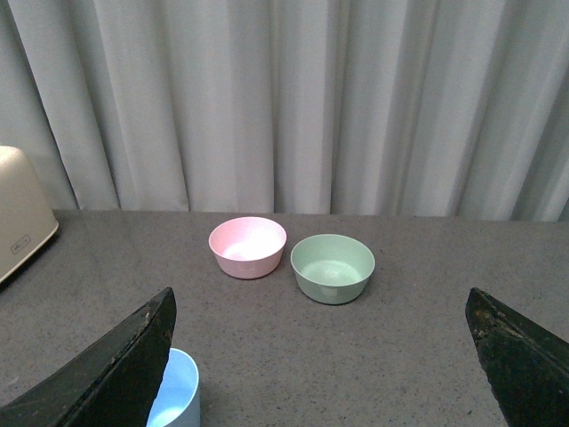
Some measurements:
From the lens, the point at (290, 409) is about 36 cm away.
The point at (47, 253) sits 59 cm from the camera.
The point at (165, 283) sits 53 cm from the camera.
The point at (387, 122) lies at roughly 62 cm from the camera.
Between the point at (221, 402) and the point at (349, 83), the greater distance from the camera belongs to the point at (349, 83).
